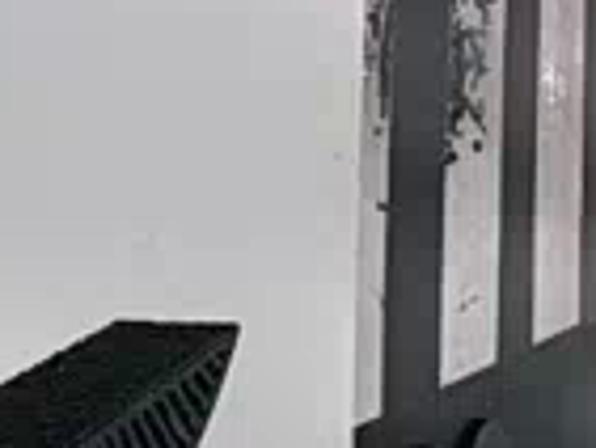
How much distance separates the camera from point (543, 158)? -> 10.6 feet
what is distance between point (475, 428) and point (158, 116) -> 8.0 feet
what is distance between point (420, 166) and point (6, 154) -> 6.7 feet
